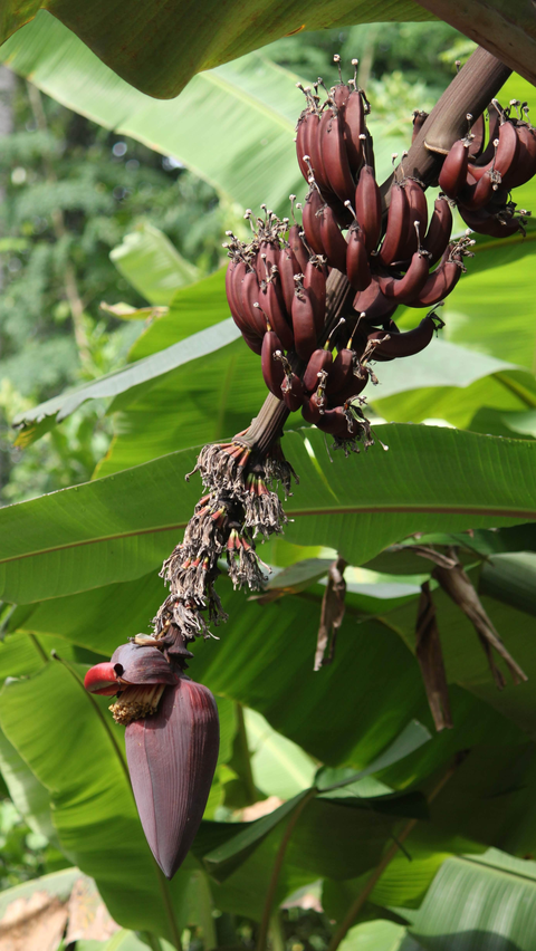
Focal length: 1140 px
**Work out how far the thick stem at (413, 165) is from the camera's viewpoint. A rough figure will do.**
5 ft.

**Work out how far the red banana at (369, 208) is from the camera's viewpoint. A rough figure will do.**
4 ft.

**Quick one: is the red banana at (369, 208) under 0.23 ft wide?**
Yes.

